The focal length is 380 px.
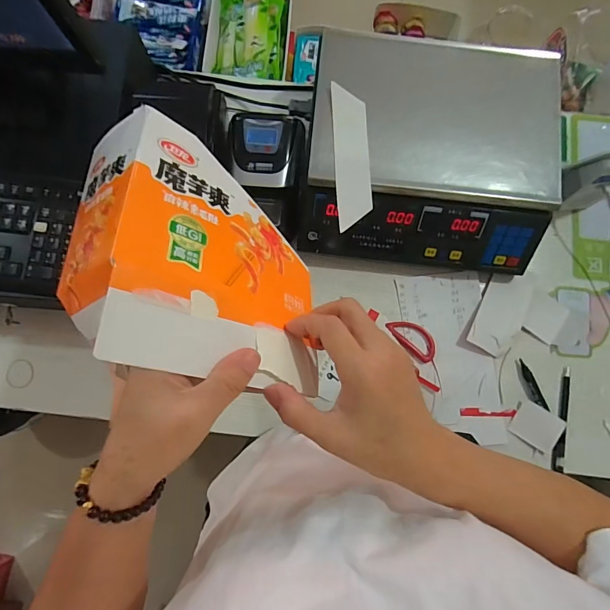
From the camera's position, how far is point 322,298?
1.971ft

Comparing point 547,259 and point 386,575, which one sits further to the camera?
point 547,259

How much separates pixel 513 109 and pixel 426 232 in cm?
19.2

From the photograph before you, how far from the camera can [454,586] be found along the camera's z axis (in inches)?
7.26

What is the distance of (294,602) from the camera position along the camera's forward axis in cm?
19.1

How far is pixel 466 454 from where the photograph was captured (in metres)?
0.261

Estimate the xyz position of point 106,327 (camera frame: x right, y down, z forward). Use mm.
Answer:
(-107, 12, 203)

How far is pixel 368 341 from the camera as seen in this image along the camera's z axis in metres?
0.249

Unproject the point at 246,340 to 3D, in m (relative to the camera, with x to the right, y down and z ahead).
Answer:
(-0.039, 0.024, 0.248)

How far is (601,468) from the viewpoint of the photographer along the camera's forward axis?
1.842 feet

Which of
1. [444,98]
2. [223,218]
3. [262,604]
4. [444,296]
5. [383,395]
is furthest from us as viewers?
[444,296]

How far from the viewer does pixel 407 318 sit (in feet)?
1.943

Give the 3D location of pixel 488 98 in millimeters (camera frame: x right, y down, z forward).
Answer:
(246, -277, 507)

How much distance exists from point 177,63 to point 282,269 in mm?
622

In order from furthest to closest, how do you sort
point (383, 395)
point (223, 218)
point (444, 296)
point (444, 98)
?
point (444, 296), point (444, 98), point (223, 218), point (383, 395)

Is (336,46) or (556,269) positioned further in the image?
(556,269)

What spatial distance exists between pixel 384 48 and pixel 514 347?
469mm

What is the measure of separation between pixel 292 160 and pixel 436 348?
1.187ft

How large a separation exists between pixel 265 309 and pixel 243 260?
39mm

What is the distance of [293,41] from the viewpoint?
0.743 meters

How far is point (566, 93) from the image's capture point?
729 millimetres

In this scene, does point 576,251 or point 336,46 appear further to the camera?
point 576,251

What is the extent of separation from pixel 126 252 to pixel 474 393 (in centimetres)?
53.2
